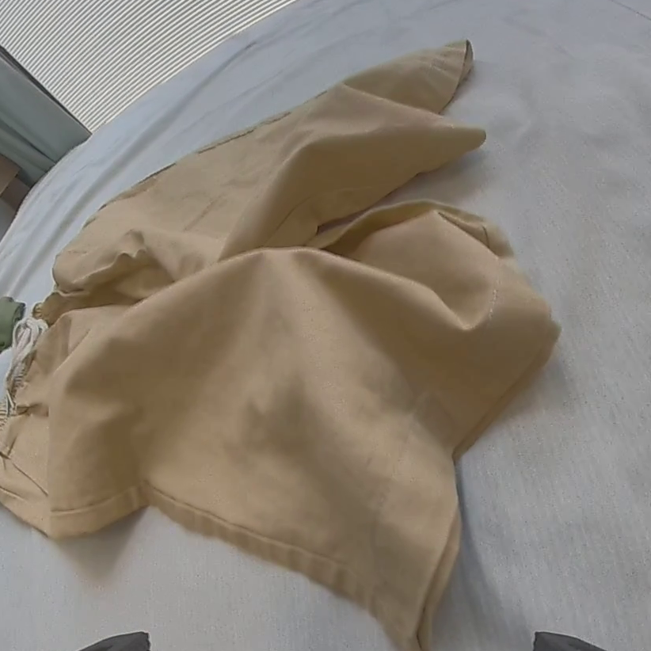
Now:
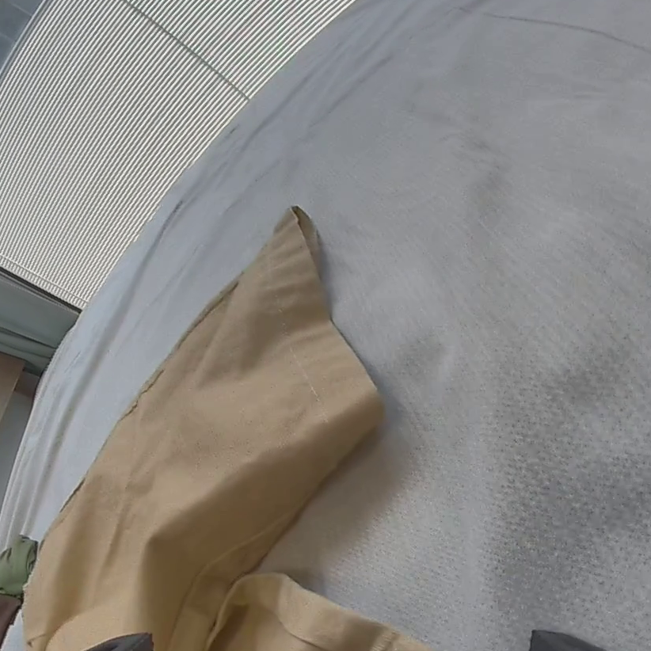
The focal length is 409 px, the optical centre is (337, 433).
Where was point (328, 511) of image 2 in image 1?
[425, 191]
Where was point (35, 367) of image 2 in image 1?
[29, 175]
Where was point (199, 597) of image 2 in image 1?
[316, 220]
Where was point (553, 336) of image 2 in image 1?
[585, 130]
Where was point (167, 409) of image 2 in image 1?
[253, 159]
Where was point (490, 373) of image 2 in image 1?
[547, 138]
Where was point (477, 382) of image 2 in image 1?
[538, 141]
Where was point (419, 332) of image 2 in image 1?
[502, 120]
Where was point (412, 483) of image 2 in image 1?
[490, 177]
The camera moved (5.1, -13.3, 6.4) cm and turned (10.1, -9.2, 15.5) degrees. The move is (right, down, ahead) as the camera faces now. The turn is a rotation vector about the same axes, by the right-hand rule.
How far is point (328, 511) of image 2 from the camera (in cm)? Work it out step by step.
In image 1: (425, 191)
Lens distortion: too large to triangulate
Depth by eye ≈ 14.5 cm
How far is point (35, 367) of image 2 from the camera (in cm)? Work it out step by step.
In image 1: (29, 175)
Lens distortion: too large to triangulate
Depth by eye ≈ 119.5 cm
